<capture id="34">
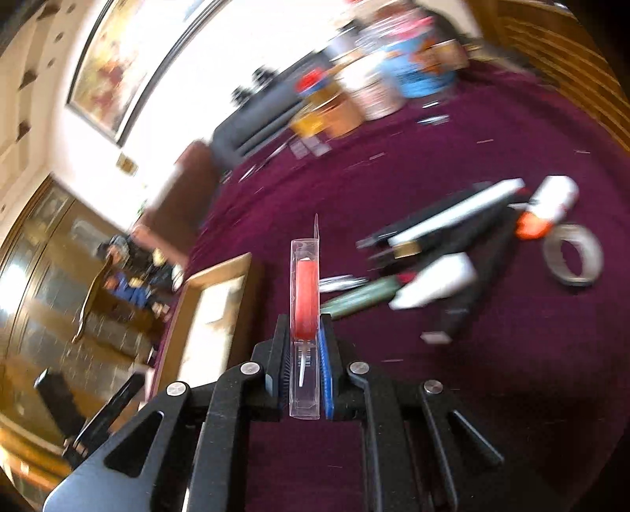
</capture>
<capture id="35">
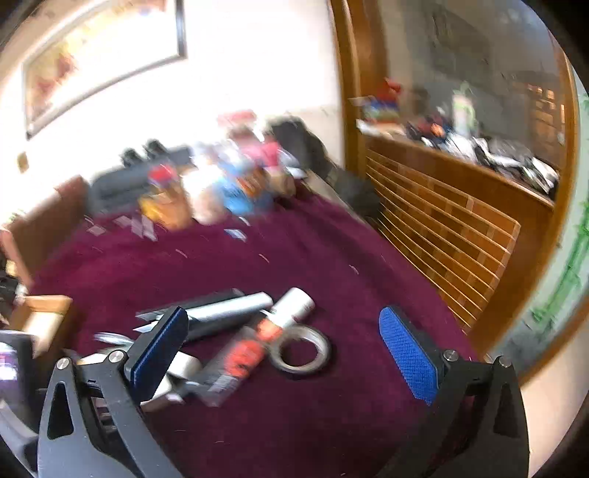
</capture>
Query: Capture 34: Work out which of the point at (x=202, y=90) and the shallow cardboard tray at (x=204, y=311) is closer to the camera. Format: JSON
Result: {"result": "shallow cardboard tray at (x=204, y=311)"}
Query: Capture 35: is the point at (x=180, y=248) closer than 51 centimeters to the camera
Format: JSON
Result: {"result": true}
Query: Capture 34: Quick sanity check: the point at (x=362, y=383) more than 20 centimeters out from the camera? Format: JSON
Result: {"result": false}
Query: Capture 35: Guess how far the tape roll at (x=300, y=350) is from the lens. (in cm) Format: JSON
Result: {"result_cm": 21.7}
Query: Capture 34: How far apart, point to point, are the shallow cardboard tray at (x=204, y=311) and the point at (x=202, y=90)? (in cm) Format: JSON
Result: {"result_cm": 172.8}
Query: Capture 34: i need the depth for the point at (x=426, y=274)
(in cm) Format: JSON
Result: {"result_cm": 17.8}
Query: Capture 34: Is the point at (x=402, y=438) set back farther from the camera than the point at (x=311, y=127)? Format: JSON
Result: {"result": false}
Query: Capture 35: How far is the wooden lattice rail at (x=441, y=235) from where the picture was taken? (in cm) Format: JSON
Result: {"result_cm": 73.7}
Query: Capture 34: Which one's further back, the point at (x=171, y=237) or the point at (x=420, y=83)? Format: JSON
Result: {"result": "point at (x=171, y=237)"}
